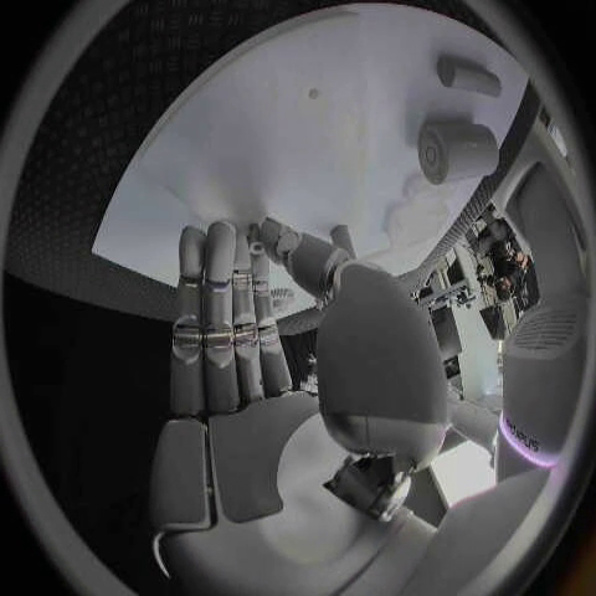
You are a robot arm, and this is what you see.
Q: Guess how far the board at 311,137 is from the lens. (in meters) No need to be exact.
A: About 0.07 m
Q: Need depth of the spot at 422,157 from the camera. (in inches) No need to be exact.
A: About 3 in
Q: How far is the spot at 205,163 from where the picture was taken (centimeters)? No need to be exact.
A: About 7 cm
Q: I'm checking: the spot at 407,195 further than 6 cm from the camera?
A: Yes
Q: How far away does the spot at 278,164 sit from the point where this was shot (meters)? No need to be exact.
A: About 0.08 m
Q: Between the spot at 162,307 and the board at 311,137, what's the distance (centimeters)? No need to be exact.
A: About 28 cm
